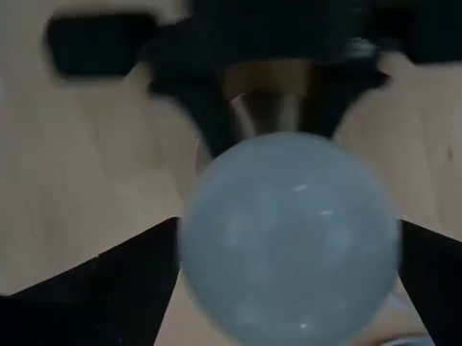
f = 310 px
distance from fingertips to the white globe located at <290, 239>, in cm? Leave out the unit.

2.1

